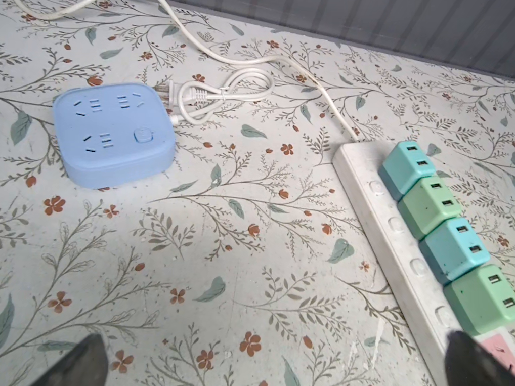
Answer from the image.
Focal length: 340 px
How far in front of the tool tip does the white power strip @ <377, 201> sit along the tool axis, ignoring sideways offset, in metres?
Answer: 0.233 m.
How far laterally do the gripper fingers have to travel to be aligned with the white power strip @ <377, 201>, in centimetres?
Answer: Right by 10.9 cm.
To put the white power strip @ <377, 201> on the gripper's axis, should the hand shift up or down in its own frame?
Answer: Down.
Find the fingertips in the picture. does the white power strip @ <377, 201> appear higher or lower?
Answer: Higher.
